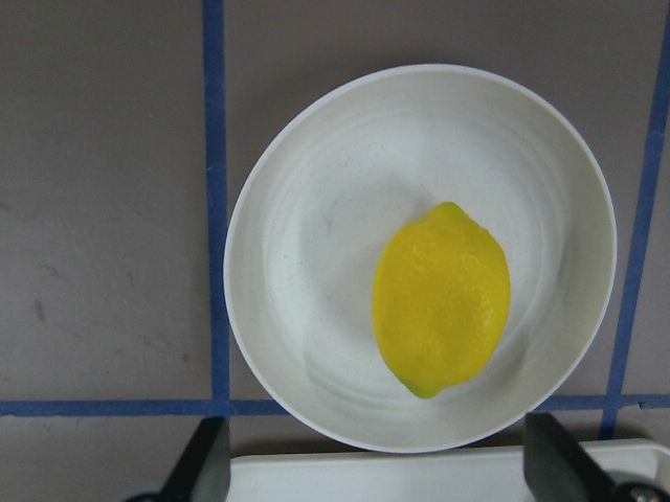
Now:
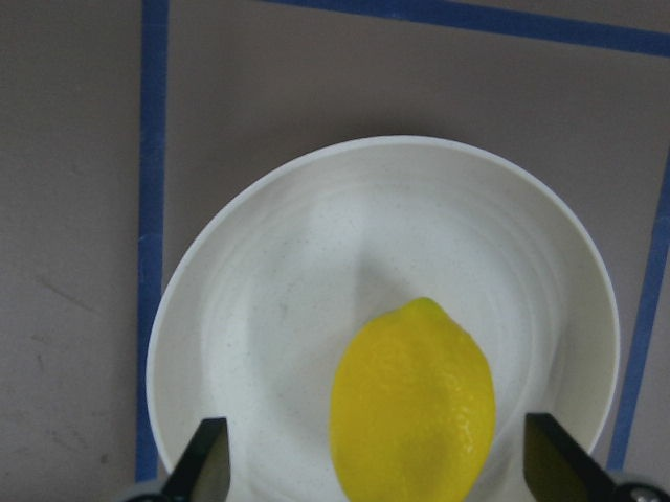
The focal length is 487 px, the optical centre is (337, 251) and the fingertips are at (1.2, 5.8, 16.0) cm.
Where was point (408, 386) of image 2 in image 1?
[438, 265]
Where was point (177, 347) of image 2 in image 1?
[245, 256]
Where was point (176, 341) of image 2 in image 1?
[245, 250]
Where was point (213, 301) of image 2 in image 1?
[271, 218]
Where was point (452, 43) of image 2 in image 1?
out of view
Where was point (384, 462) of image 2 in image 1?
[421, 328]
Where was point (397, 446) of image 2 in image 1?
[431, 313]
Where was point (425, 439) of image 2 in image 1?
[454, 307]
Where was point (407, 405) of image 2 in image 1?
[438, 280]
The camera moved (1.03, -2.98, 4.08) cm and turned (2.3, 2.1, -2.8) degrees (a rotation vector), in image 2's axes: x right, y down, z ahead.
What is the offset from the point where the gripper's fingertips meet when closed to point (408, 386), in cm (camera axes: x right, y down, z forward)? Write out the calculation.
Same point in image 1: (438, 265)
Lens distortion: small
With the camera's turn undone = (438, 265) rotated by (-2.3, -2.1, 2.8) degrees = (418, 289)
Shift in y = 289 − 386 = -97 px
Pixels from centre = 289 − 251 = 38 px
Depth = (focal length × move down − pixels from centre × move ahead) / shift = (487 × (-2.98) − 38 × 4.08) / (-97) = (-1451.26 − 155.04) / (-97) = -1606.3 / (-97) = 16.6 cm
Right of the camera = (x − centre x) × depth / focal length = (408 − 337) × 16.6 / 487 = 2.4 cm
Down from the camera = (y − centre y) × depth / focal length = (386 − 251) × 16.6 / 487 = 4.6 cm
Offset = (right, down, depth) − fingertips = (2.4, 4.6, 16.6) − (1.2, 5.8, 16.0) = (1.2, -1.2, 0.6) cm
Between the fingers? maybe
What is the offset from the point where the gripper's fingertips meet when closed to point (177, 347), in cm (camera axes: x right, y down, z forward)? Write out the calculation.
Same point in image 1: (245, 256)
Lens distortion: small
With the camera's turn undone = (245, 256) rotated by (-2.3, -2.1, 2.8) degrees = (226, 271)
Shift in y = 271 − 347 = -76 px
Pixels from centre = 271 − 251 = 20 px
Depth = (focal length × move down − pixels from centre × move ahead) / shift = (487 × (-2.98) − 20 × 4.08) / (-76) = (-1451.26 − 81.6) / (-76) = -1532.86 / (-76) = 20.2 cm
Right of the camera = (x − centre x) × depth / focal length = (177 − 337) × 20.2 / 487 = -6.6 cm
Down from the camera = (y − centre y) × depth / focal length = (347 − 251) × 20.2 / 487 = 4.0 cm
Offset = (right, down, depth) − fingertips = (-6.6, 4.0, 20.2) − (1.2, 5.8, 16.0) = (-7.8, -1.8, 4.2) cm
Between the fingers? no
